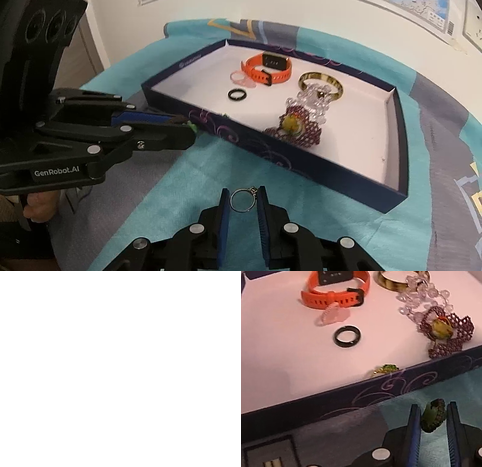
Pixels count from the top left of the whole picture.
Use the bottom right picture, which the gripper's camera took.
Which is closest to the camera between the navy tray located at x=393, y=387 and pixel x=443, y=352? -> The closer one is the navy tray located at x=393, y=387.
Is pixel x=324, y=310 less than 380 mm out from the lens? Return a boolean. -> true
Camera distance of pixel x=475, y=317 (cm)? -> Maybe 20.2 cm.
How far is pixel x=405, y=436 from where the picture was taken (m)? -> It's roughly 0.092 m from the lens.
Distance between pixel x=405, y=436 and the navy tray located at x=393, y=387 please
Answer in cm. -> Approximately 5.1 cm.
